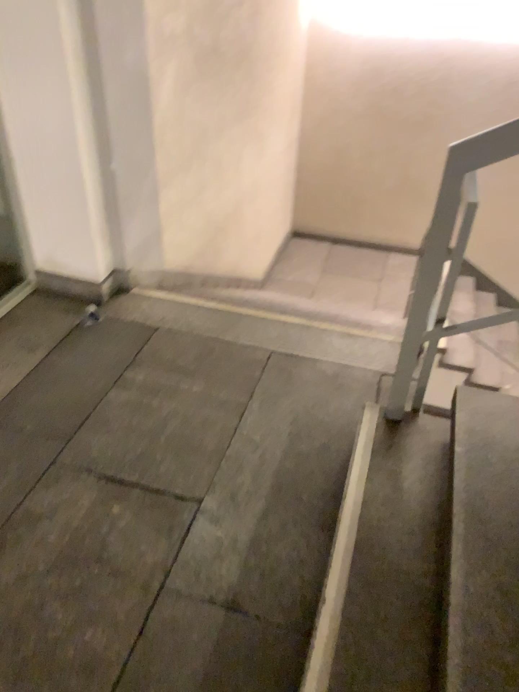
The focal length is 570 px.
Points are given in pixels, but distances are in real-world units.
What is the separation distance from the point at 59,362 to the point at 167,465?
777 mm

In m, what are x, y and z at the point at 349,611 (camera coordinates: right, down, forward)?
(0.23, 0.68, 1.43)

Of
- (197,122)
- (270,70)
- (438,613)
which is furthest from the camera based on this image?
(270,70)

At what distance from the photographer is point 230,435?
7.00 feet

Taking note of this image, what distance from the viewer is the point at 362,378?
96.0 inches

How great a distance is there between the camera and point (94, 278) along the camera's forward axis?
9.19 ft

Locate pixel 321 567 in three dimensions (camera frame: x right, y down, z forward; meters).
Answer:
(0.19, 0.68, 1.69)

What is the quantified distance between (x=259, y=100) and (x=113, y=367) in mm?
3194

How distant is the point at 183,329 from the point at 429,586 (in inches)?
62.7

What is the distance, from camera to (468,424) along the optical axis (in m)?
1.73

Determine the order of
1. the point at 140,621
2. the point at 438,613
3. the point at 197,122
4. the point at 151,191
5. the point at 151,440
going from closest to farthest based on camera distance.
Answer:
the point at 438,613 < the point at 140,621 < the point at 151,440 < the point at 151,191 < the point at 197,122

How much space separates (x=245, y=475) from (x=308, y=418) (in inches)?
14.7

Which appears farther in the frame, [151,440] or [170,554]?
[151,440]

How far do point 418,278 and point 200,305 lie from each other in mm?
1377

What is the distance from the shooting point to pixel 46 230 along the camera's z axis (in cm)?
267

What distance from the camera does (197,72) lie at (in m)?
3.42

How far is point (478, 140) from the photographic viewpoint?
1.45m

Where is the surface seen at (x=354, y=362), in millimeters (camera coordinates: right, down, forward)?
(418, 103, 2488)

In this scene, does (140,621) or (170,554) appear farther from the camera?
(170,554)

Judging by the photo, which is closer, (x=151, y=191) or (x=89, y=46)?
(x=89, y=46)

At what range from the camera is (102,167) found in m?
2.62

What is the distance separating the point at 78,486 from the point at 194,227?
98.5 inches

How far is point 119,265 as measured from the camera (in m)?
2.94
